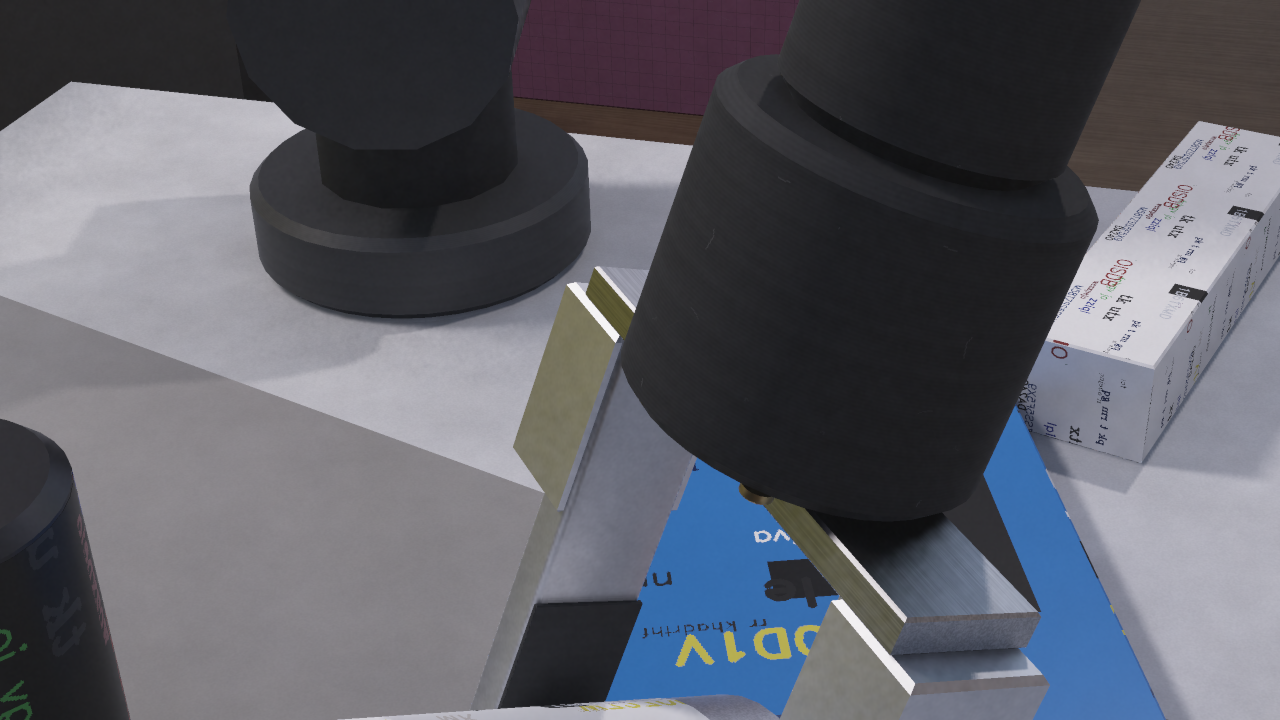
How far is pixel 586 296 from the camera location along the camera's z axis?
0.297 metres

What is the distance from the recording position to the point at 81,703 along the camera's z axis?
0.417m

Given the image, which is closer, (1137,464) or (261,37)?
(1137,464)

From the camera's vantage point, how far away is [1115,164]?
2651 millimetres

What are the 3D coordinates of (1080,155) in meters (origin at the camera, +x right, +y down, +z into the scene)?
(0.648, -0.301, 2.680)

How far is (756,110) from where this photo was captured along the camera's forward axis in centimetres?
23.4

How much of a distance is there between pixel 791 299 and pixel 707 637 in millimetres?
296

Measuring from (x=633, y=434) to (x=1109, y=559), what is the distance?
31.1 cm

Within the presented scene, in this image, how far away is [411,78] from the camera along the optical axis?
0.662 meters

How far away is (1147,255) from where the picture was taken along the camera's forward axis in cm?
65.3

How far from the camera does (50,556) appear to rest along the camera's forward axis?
397mm

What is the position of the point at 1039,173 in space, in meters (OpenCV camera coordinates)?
(0.051, -0.024, 0.233)

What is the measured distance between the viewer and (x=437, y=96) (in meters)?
0.666

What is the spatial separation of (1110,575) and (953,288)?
0.357 meters

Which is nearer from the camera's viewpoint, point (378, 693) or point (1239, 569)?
point (378, 693)

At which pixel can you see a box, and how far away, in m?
(1159, 294), 0.629 m

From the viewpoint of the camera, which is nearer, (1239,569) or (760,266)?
(760,266)

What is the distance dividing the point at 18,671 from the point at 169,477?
0.220 meters
